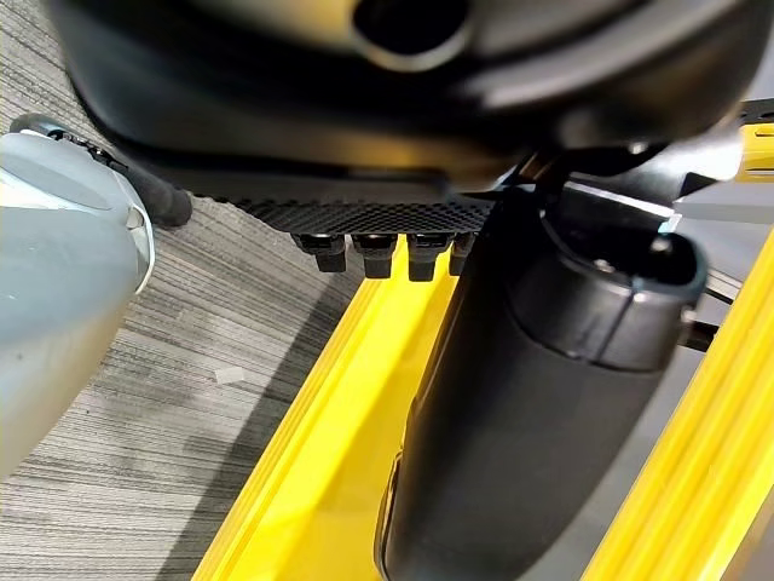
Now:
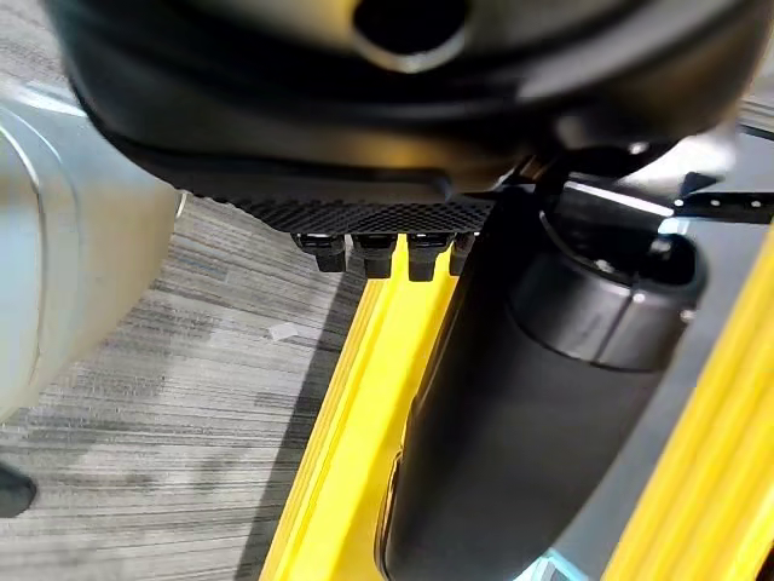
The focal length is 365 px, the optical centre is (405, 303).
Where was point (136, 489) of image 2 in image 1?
[31, 528]
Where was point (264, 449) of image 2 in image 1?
[185, 496]
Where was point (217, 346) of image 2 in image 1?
[154, 384]
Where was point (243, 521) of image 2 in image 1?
[148, 571]
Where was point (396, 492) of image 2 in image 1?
on the gripper
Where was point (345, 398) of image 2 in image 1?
[281, 464]
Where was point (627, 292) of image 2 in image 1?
on the gripper
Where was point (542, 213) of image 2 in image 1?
on the gripper
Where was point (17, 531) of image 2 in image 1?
out of view
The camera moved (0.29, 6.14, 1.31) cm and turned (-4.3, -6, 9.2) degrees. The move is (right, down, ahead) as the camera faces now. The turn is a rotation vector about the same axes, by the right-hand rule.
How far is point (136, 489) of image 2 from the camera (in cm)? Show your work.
Same point in image 1: (31, 528)
Lens distortion: too large to triangulate
Estimated depth: about 53.9 cm
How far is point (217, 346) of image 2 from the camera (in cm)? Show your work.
Same point in image 1: (154, 384)
Lens distortion: small
Without the rotation = (154, 384) rotated by (4.3, 6, -9.2) degrees = (223, 385)
Shift in y = 385 - 346 = 39 px
Pixels from centre = 385 - 303 = 82 px
Depth = (focal length * move down - pixels from centre * move ahead) / shift = (365 * 6.14 - 82 * 1.31) / 39 = (2241.1 - 107.42) / 39 = 2133.68 / 39 = 54.7 cm
